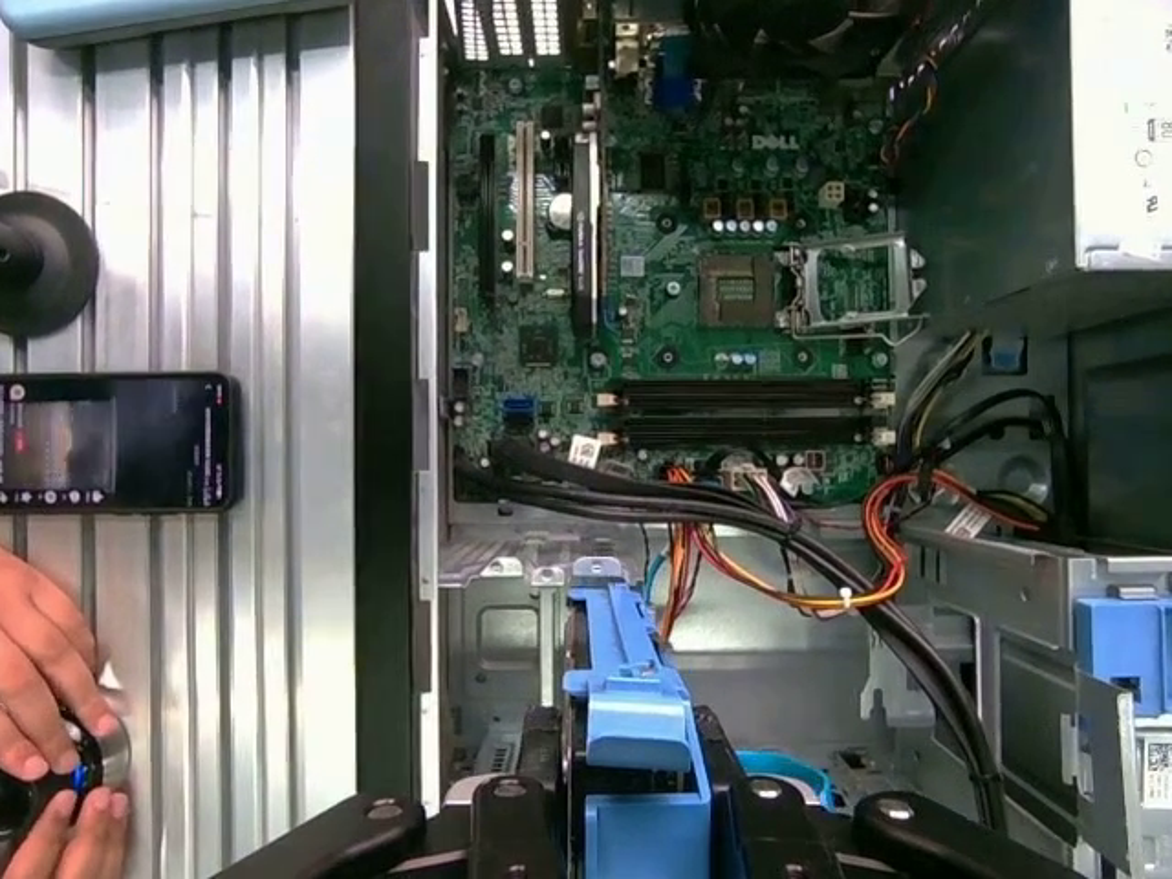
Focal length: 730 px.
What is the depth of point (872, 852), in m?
0.10
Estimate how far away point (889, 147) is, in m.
0.40
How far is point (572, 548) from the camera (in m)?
0.37
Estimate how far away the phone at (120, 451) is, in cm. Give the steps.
Actual size ≈ 7.6 cm
Edge pixels: (120, 374), (120, 510)
Size in pixels = 510 - 374 = 136 px
Distance = focal length * actual size / size in pixels = 730 * 7.6 / 136 = 40.8 cm
